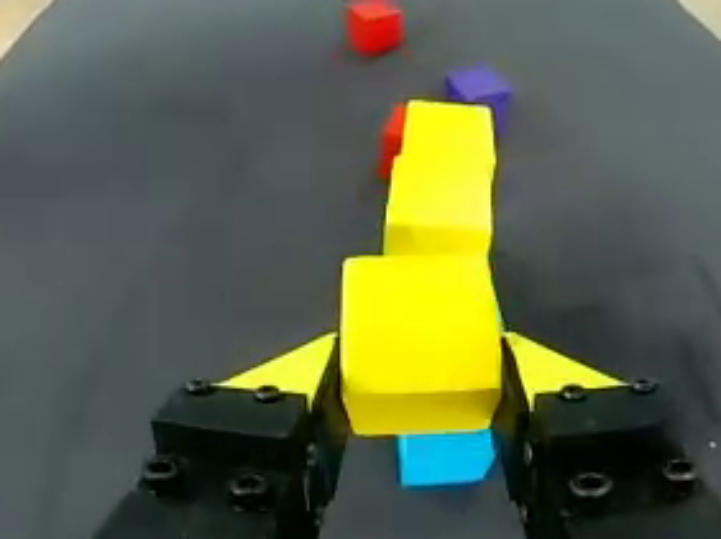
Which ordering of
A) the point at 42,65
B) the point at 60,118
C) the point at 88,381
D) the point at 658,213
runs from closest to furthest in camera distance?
the point at 88,381, the point at 658,213, the point at 60,118, the point at 42,65

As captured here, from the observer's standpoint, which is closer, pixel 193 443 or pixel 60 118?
pixel 193 443

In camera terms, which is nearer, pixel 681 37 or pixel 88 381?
pixel 88 381

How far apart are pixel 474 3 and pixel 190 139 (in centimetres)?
28.3

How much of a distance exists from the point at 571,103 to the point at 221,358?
0.899 feet

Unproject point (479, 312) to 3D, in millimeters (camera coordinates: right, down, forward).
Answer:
(23, 9, 106)

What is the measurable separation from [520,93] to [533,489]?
0.318m

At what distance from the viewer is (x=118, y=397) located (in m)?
0.208

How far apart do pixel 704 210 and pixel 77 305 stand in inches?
13.30

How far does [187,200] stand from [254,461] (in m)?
0.228

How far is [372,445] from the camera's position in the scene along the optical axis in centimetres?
19.8

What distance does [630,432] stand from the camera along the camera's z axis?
69 mm

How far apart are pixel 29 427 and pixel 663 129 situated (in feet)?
1.319

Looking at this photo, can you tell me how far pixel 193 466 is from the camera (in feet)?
0.242

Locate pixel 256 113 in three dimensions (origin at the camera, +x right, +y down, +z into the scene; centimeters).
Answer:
(-6.7, -9.5, 32.6)

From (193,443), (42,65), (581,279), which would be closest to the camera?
(193,443)

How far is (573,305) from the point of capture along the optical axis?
0.234 meters

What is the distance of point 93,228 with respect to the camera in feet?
0.872

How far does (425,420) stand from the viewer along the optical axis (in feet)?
0.346

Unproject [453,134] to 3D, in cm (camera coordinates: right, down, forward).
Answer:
(3.1, -4.5, 17.3)

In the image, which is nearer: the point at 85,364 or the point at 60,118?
the point at 85,364

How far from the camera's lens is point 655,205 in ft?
0.887

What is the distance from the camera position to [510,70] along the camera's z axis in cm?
35.8
